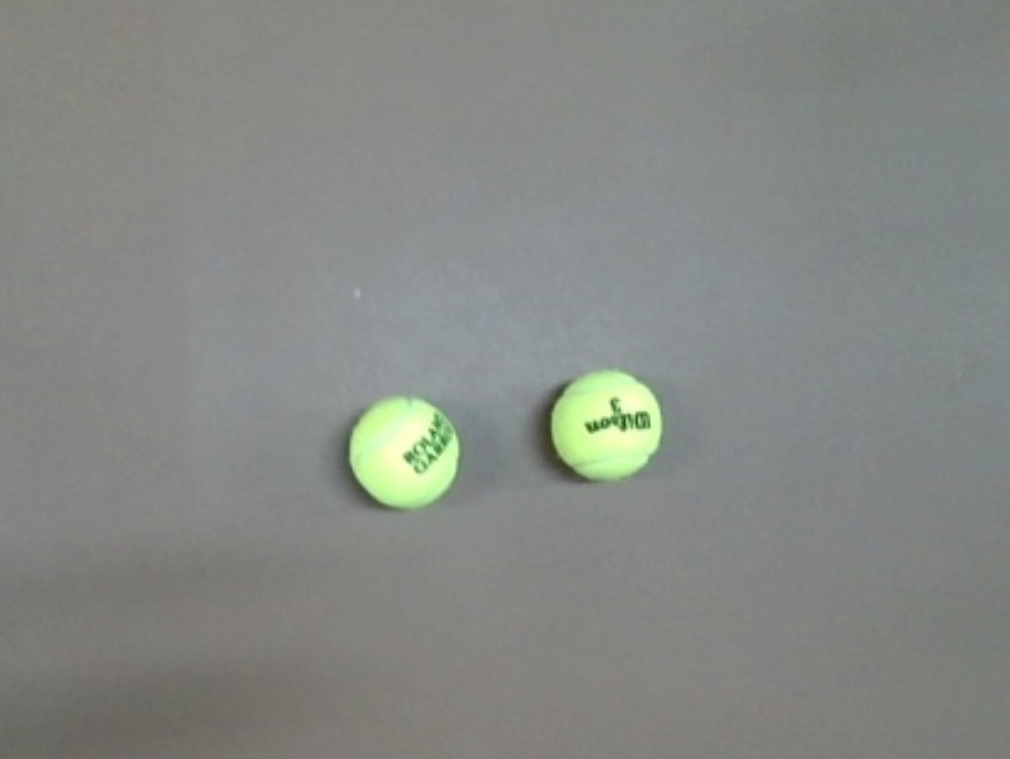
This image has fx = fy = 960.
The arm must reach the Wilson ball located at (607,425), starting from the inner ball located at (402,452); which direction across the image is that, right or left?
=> right
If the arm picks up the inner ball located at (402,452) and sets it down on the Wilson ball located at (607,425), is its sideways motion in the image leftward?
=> no
